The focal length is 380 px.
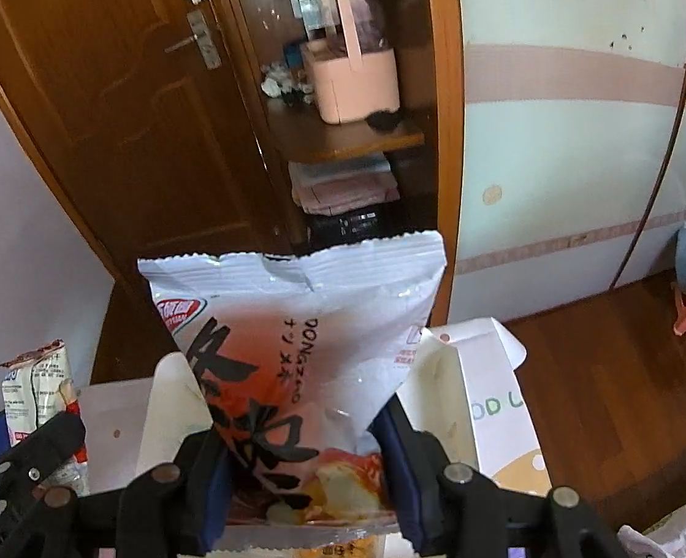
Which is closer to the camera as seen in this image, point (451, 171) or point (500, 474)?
point (500, 474)

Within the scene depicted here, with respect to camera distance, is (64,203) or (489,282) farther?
(64,203)

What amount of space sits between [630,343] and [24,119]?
7.687 ft

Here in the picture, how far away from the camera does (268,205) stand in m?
1.370

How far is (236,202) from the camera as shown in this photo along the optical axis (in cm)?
133.4

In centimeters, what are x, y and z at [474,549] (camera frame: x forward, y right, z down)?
(5.3, 2.6, 4.9)

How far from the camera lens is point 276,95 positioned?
0.941 meters

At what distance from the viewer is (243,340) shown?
87mm

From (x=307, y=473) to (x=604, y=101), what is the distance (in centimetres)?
92.4

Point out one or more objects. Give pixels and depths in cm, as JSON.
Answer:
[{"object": "small orange snack packet", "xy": [340, 554], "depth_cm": 26.4}, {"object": "big white chip bag", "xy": [291, 348], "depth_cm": 8.6}, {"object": "box", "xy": [499, 416], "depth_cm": 36.7}]

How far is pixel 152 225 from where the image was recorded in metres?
1.346

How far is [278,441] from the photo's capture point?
8.4 cm

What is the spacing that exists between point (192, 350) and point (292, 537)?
0.200 ft

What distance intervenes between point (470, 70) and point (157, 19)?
871mm

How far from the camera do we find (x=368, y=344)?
89mm

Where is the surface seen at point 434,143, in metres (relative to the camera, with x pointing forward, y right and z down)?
(0.660, 0.174, -0.254)

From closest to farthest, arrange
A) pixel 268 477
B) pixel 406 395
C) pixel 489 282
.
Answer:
1. pixel 268 477
2. pixel 406 395
3. pixel 489 282

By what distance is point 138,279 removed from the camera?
154.1cm
